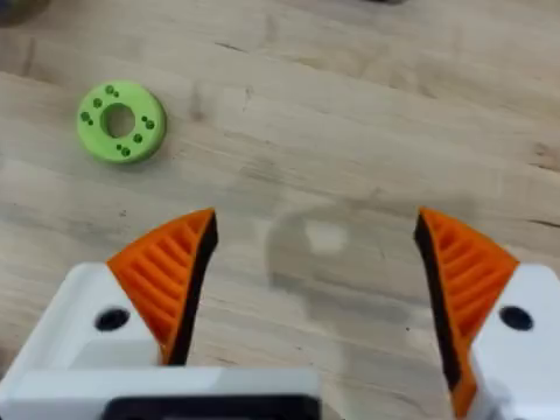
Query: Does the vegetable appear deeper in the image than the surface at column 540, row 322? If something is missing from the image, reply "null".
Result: null
Query: How far into the scene is the surface at column 333, row 43, counting from the camera? Tell me briefly.
Result: Maybe 47.5 centimetres.
Query: Looking at this photo, what's the depth of the disc? Tell me briefly. If something is missing from the image, reply "null".
Result: Looks like 48.3 centimetres.
